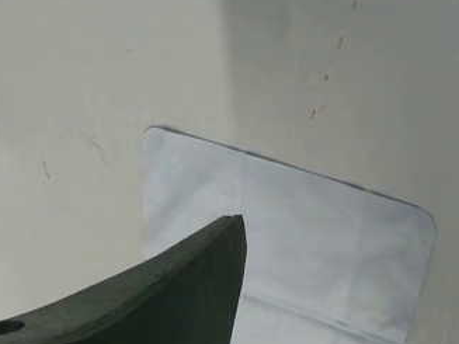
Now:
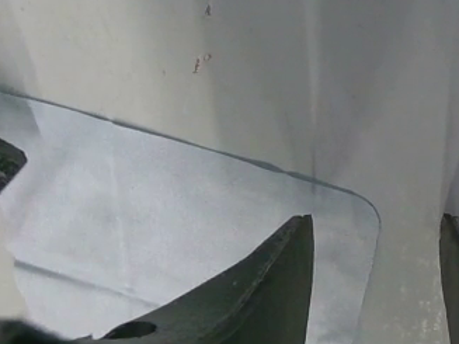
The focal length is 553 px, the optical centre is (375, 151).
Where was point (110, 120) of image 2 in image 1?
[243, 151]
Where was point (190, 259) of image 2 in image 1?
[288, 259]
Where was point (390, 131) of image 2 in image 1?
[447, 161]
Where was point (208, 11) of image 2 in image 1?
[326, 78]
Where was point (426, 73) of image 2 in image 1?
out of view
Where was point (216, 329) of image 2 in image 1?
on the gripper
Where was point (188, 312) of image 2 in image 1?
on the gripper
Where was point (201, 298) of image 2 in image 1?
on the gripper
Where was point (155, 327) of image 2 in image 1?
on the gripper
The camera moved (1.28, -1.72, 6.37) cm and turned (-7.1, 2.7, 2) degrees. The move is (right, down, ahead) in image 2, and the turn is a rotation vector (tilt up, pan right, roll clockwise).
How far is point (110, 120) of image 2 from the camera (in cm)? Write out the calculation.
In image 1: (243, 151)
Lens distortion: small
With the camera's turn undone = (243, 151) rotated by (7.1, -2.7, -2) degrees = (213, 87)
Disparity in x = 213 - 110 = 103 px
Pixels from centre = 213 - 375 = -162 px
Depth = (focal length × move right - pixels from centre × move ahead) / disparity = (553 × 1.28 - (-162) × 6.37) / 103 = (707.84 - (-1031.94)) / 103 = 1739.78 / 103 = 16.9 cm
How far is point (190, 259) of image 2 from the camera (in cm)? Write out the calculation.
In image 1: (288, 259)
Lens distortion: small
With the camera's turn undone = (288, 259) rotated by (7.1, -2.7, -2) degrees = (265, 193)
Disparity in x = 265 - 190 = 75 px
Pixels from centre = 265 - 375 = -110 px
Depth = (focal length × move right - pixels from centre × move ahead) / disparity = (553 × 1.28 - (-110) × 6.37) / 75 = (707.84 - (-700.7)) / 75 = 1408.54 / 75 = 18.8 cm
